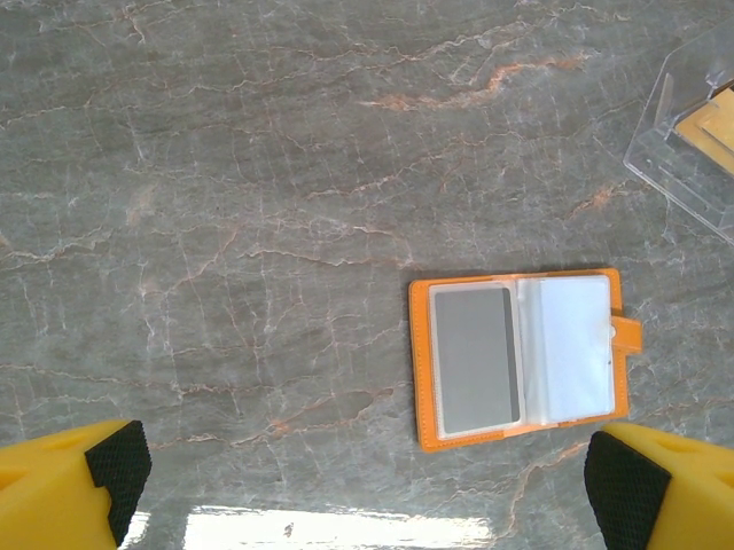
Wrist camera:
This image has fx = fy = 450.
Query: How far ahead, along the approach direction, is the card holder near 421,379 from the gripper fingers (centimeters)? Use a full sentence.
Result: The approach depth from the fingertips to the card holder near 421,379 is about 14.9 cm.
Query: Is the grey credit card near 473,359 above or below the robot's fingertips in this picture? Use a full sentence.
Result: The grey credit card near 473,359 appears above the robot's fingertips in the picture.
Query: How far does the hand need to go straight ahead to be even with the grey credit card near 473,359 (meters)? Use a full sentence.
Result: Looking down the gripper's axis, the fingertips are behind the grey credit card near 473,359 by 0.161 m.
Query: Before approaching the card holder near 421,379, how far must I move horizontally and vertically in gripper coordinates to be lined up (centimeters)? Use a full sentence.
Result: To line the gripper up with the card holder near 421,379 in its own frame, it should move 3.3 cm right and 10.3 cm down.
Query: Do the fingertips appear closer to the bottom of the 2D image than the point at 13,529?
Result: No.
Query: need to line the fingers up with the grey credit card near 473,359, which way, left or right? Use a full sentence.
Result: Compared with the jaws, the grey credit card near 473,359 is off to the right.
